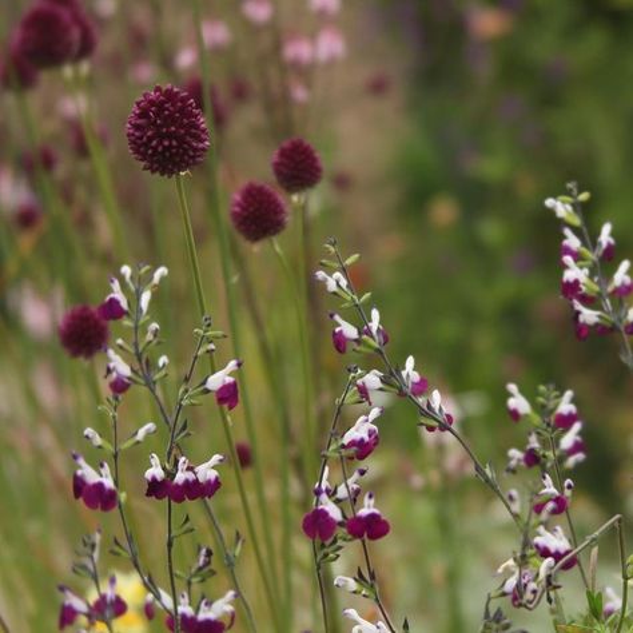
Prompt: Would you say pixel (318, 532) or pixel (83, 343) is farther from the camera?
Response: Pixel (83, 343) is further away.

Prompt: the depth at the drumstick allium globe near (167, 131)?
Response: It's about 57.9 cm away.

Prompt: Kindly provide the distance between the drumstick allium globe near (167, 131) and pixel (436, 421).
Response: About 11.6 cm, straight-line.

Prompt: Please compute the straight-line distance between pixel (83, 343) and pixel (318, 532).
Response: ~20.5 cm

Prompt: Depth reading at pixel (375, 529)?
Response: 55.8 cm.

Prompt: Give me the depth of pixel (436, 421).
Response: I'd say 56.1 cm.

